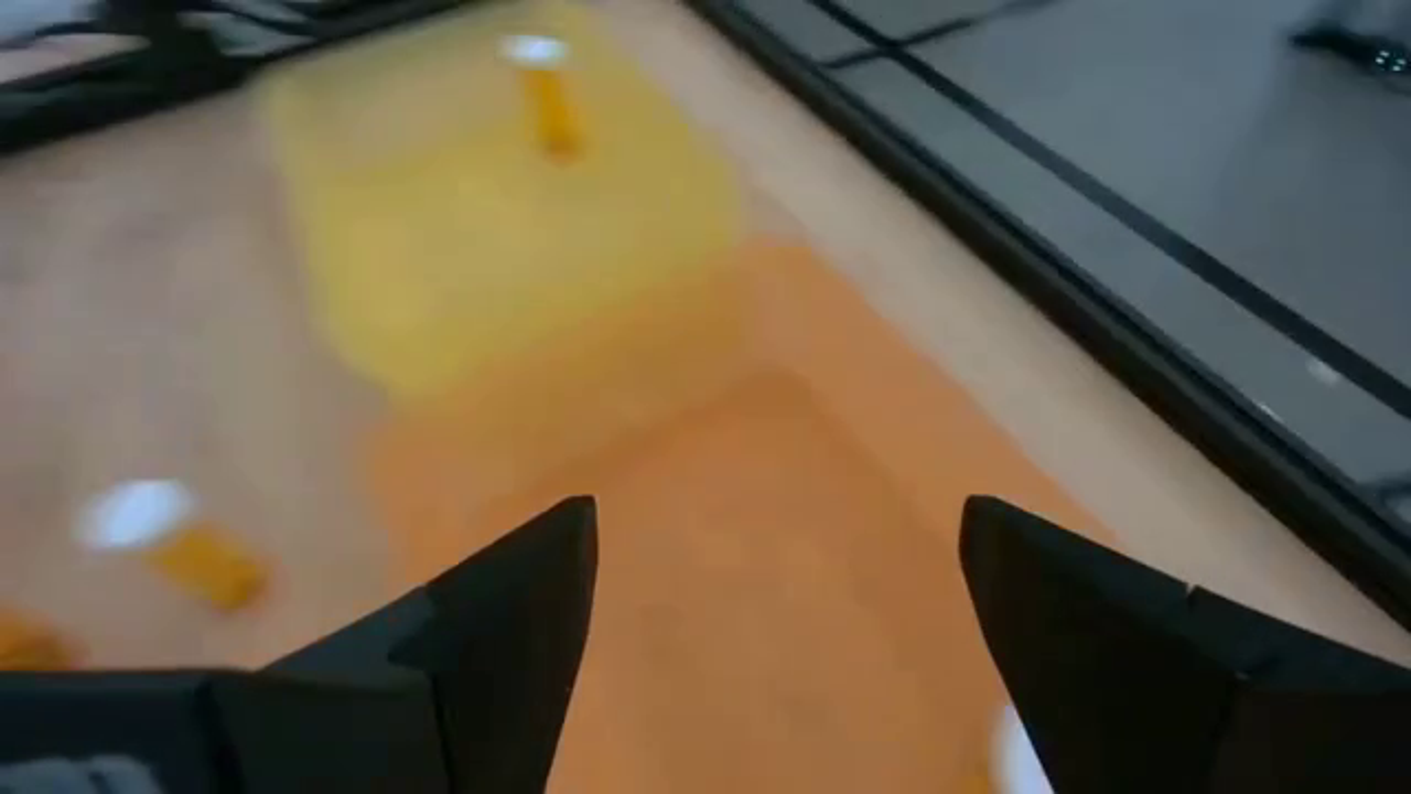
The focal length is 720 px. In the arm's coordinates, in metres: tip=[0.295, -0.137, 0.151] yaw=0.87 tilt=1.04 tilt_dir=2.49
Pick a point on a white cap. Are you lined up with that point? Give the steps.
White cap: at (128, 517)
Where the gripper would land if lowered vertically: (782, 764)
Gap right in the picture ≈ -0.215 m
Gap up in the picture ≈ 0.064 m
Picture right, in the arm's axes = (cos(yaw), sin(yaw)) = (cos(0.87), sin(0.87)) = (0.645, 0.764)
Picture up, in the arm's axes = (-sin(yaw), cos(yaw)) = (-0.764, 0.645)
Move = gap right × picture right + gap up × picture up = -0.215 × (0.645, 0.764) + 0.064 × (-0.764, 0.645) = (-0.188, -0.123) m
Goal = tip + move = (0.295, -0.137) + (-0.188, -0.123) = (0.107, -0.260) m
Distance to move = √((-0.188)² + (-0.123)²) = 0.225 m
Lined up (within 0.02 m)? 0.225 ≥ 0.02, so no
